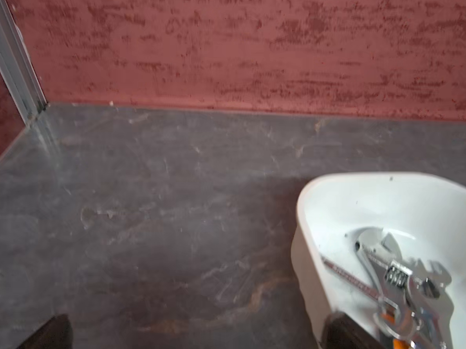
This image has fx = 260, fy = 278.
[INFO] the wrench at [382, 265] horizontal side vs hand: Right.
[INFO] depth at the wrench at [382, 265]: 24 cm.
